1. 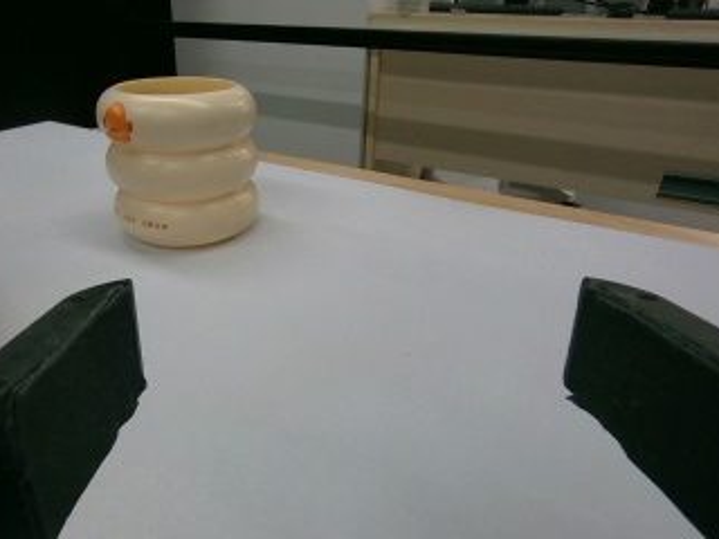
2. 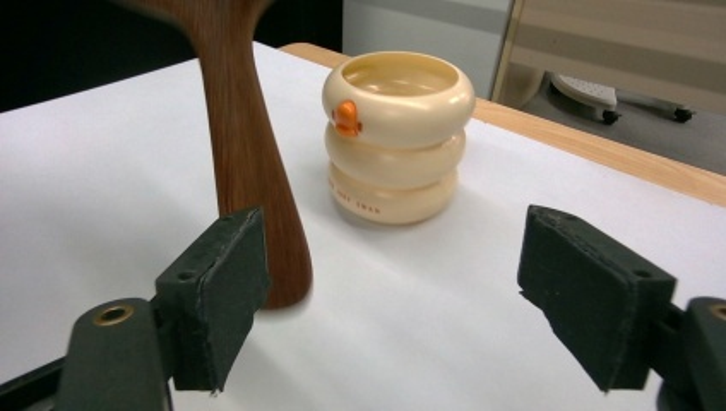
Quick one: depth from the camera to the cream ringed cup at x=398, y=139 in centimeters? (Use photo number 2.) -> 22.5
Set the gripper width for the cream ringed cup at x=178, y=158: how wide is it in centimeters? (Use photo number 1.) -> 9.7
